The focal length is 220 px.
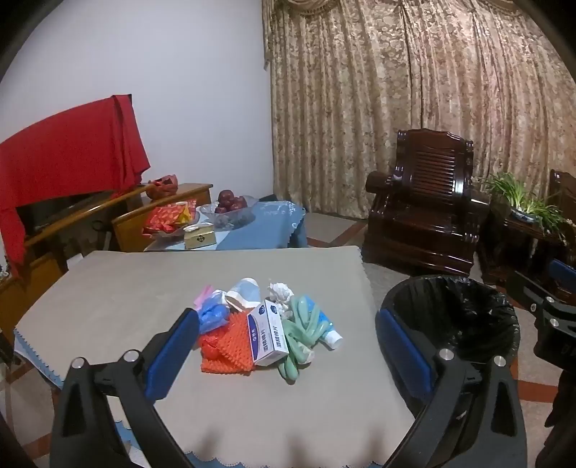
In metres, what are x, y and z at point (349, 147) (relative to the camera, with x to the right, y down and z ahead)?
(0.639, -1.017, 2.085)

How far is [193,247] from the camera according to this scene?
77.1 centimetres

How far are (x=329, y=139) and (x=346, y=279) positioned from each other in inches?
80.31

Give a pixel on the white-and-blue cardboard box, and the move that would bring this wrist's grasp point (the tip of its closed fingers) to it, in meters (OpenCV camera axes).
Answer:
(268, 332), offset (-0.031, 0.106, 0.206)

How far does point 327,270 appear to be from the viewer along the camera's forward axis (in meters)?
0.602

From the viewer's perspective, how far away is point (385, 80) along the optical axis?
1.498 m

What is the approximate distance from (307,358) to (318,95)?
97.73 inches

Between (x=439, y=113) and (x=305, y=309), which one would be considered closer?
(x=305, y=309)

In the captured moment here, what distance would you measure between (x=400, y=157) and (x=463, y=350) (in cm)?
167.2

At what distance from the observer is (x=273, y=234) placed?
85.4 cm

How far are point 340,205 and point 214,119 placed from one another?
64.94 inches

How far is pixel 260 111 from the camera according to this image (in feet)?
7.562

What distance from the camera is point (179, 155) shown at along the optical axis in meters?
1.704

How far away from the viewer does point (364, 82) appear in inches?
65.36

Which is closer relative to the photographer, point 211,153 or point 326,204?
point 211,153

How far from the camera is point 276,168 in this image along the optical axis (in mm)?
2708

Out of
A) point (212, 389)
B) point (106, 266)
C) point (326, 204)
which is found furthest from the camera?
point (326, 204)

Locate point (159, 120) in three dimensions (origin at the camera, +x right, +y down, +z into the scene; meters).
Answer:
(-1.096, -1.070, 1.428)

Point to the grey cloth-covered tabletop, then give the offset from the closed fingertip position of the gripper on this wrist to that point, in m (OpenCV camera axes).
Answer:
(107, 306), offset (-0.533, 0.146, 0.343)
